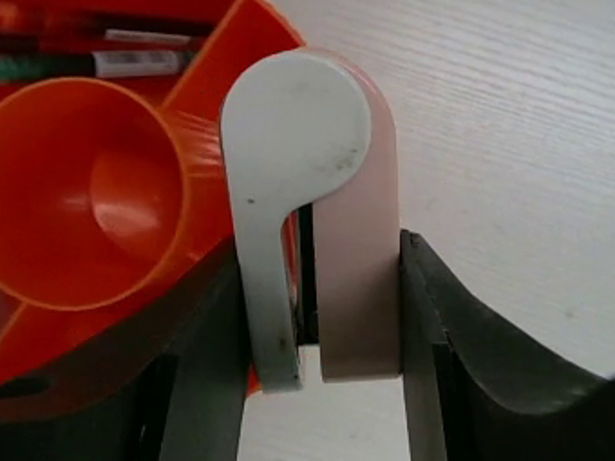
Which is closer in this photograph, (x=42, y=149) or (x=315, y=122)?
(x=315, y=122)

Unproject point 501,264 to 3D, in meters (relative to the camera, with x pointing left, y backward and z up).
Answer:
(-0.082, -0.301, -0.014)

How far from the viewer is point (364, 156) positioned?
0.121m

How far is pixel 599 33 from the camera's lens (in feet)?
0.960

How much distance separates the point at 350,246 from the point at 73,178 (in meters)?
0.164

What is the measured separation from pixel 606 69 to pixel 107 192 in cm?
21.3

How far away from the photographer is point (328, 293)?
134 mm

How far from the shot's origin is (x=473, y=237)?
30.1 centimetres

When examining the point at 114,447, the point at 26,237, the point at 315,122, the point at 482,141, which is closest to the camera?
the point at 114,447

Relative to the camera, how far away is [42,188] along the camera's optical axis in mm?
239

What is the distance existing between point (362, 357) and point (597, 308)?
0.641 feet

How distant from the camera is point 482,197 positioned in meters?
0.300

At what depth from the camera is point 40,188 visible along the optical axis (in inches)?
9.34

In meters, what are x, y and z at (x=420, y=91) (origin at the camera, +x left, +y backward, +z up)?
(-0.048, -0.299, 0.059)

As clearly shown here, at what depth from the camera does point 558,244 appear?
29.9 centimetres

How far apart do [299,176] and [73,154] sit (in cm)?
15.6

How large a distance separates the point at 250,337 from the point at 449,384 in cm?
6.2

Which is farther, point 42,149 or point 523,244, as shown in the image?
point 523,244

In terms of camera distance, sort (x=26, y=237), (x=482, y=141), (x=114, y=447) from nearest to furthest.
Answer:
(x=114, y=447) → (x=26, y=237) → (x=482, y=141)

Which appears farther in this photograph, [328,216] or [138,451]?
[328,216]

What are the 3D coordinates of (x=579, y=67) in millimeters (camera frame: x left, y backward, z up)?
(-117, -294, 69)

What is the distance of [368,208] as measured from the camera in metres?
0.129
